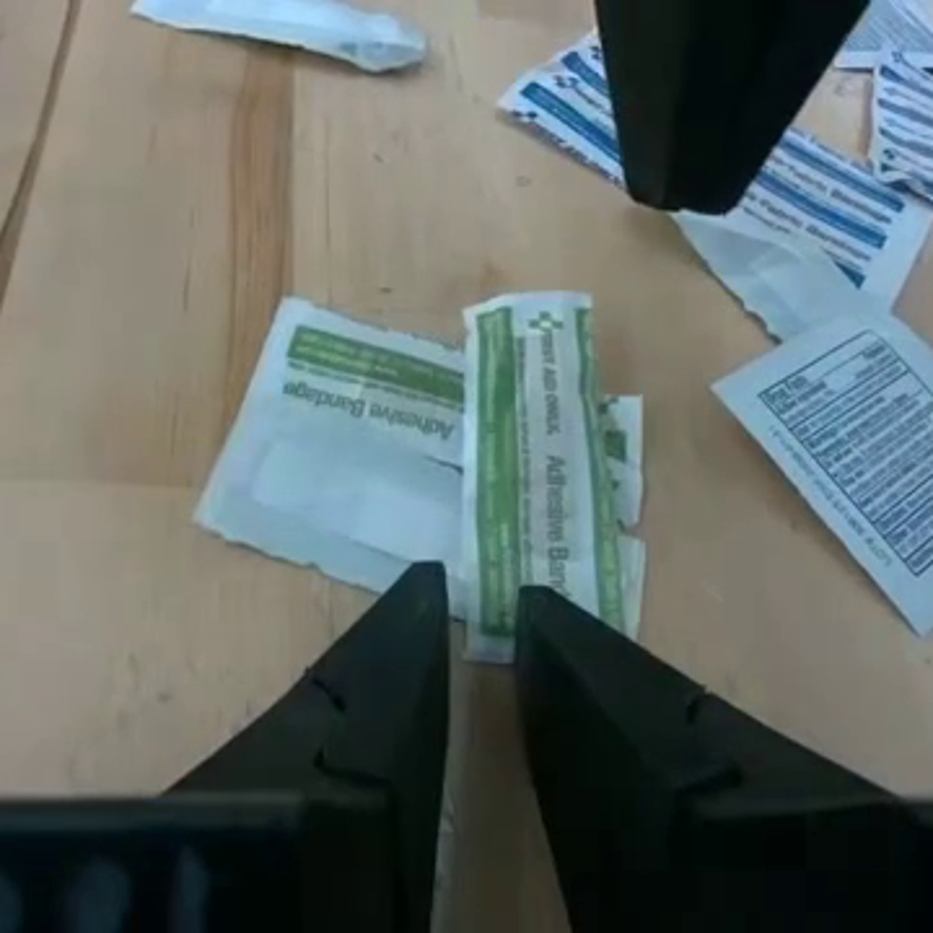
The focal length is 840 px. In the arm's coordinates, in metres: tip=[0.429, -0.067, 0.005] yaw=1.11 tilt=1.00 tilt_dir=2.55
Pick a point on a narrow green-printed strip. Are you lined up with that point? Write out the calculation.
Narrow green-printed strip: at (493, 594)
Going straight down, the gripper lands at: (473, 623)
Error right in the image ≈ 0.003 m
Error up in the image ≈ 0.004 m
Image right, in the arm's axes = (cos(yaw), sin(yaw)) = (cos(1.11), sin(1.11)) = (0.445, 0.896)
Image up, in the arm's axes = (-sin(yaw), cos(yaw)) = (-0.896, 0.445)
Move = error right · image right + error up · image up = 0.003 · (0.445, 0.896) + 0.004 · (-0.896, 0.445) = (-0.002, 0.004) m
Target = tip + move = (0.429, -0.067) + (-0.002, 0.004) = (0.427, -0.063) m
Distance to move = √((-0.002)² + 0.004²) = 0.004 m
Lined up (within 0.02 m)? 0.004 < 0.02, so yes
